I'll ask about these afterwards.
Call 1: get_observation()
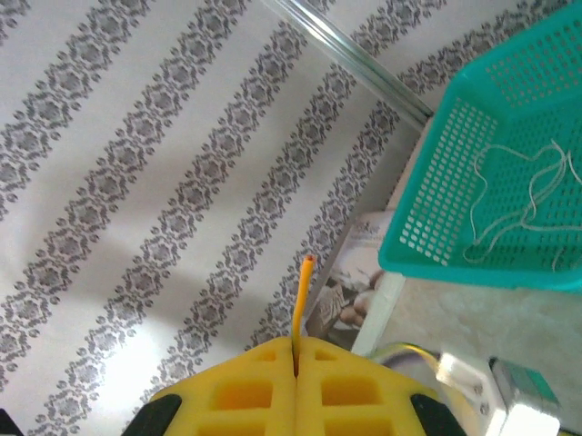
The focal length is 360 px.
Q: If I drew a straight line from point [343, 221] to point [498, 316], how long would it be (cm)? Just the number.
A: 40.6
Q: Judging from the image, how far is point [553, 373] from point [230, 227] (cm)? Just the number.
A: 52.5
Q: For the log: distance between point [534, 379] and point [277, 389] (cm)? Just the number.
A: 20.7
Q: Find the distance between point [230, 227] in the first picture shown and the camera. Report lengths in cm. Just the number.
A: 68.9
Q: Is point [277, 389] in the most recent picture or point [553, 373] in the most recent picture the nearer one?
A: point [277, 389] in the most recent picture
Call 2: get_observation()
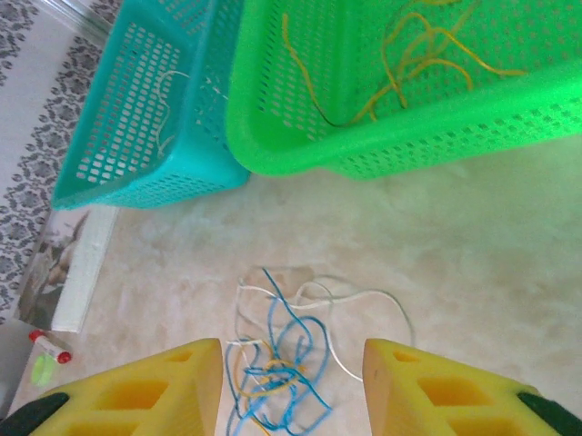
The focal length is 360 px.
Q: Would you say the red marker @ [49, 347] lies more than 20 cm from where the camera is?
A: Yes.
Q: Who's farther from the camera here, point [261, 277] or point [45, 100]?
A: point [45, 100]
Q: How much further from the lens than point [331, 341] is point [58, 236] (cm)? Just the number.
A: 30.1
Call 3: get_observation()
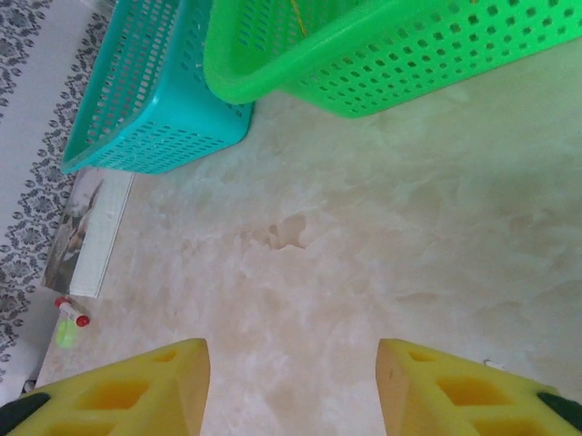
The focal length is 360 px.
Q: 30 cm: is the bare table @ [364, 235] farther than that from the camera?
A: No.
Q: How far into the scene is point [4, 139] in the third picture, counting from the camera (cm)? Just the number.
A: 60.4
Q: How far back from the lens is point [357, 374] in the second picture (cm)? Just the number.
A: 22.9
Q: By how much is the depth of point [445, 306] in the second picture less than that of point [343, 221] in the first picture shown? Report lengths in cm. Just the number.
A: 56.5
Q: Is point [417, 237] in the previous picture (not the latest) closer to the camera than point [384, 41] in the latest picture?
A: No.
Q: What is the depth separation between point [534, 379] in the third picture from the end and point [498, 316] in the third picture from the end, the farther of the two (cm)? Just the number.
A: 20.1
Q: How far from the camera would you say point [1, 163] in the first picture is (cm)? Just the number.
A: 55.6
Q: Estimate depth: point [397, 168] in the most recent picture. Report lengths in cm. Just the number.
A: 21.8
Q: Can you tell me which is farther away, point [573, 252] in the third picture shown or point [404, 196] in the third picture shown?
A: point [404, 196] in the third picture shown
